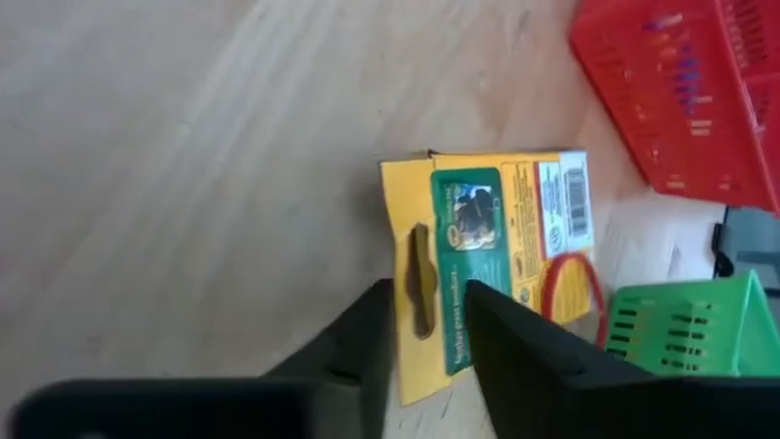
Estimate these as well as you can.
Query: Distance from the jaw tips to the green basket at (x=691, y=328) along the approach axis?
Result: roughly 1.8 in
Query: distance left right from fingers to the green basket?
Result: 4.6 in to the right
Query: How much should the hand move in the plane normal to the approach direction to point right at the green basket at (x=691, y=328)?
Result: 4.6 in to the right, then 1.7 in down
